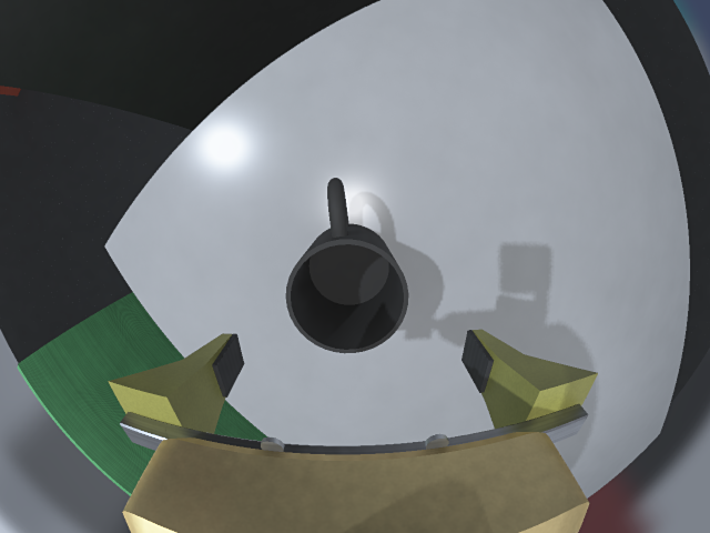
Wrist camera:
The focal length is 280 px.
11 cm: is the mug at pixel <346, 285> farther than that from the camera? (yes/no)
Yes
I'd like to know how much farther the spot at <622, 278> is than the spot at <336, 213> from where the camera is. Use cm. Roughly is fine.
9 cm.
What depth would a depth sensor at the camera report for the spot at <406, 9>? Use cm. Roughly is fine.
I'd say 18 cm.
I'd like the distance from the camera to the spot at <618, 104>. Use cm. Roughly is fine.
I'd estimate 19 cm.
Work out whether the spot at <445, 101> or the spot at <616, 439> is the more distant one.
The spot at <616, 439>.
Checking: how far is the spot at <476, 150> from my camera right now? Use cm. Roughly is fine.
The camera is 21 cm from the spot at <476, 150>.
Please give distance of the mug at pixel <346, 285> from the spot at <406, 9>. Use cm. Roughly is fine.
Straight line: 27 cm.
